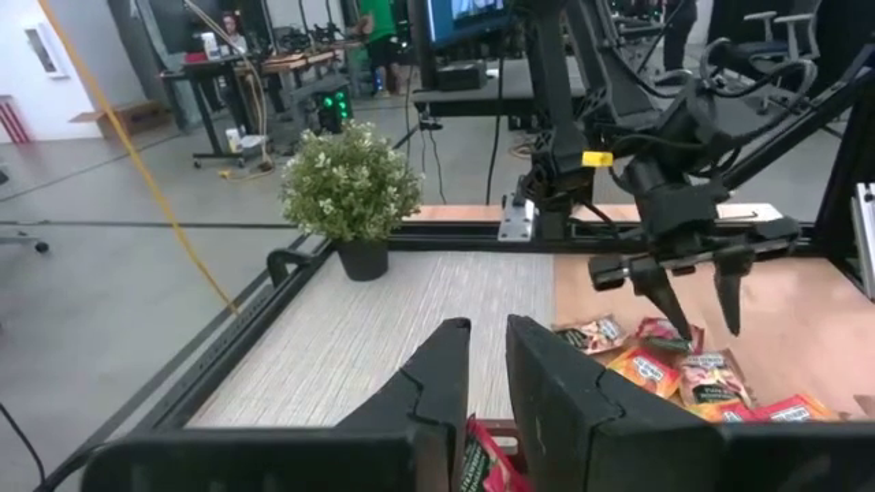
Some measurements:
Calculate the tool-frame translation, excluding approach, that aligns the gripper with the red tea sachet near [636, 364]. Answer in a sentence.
The gripper should go 188 mm to the right and 207 mm down.
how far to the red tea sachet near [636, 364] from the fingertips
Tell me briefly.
400 mm from the fingertips.
